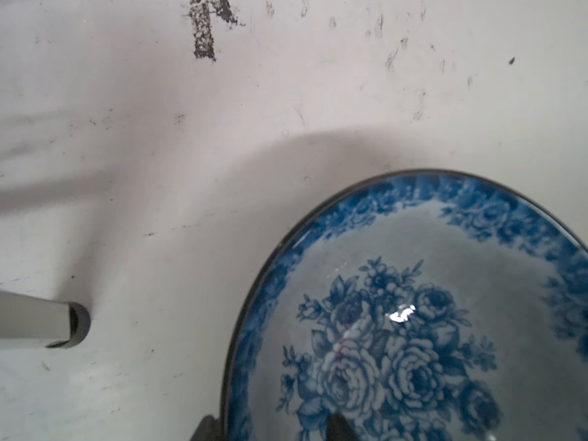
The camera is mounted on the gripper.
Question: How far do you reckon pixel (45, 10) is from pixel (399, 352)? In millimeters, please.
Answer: 209

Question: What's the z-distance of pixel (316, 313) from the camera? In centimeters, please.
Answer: 12

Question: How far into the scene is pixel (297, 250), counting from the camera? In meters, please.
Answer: 0.09

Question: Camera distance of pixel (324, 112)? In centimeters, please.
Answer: 17

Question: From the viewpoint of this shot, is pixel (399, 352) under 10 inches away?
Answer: yes

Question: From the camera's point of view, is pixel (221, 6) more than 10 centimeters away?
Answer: yes

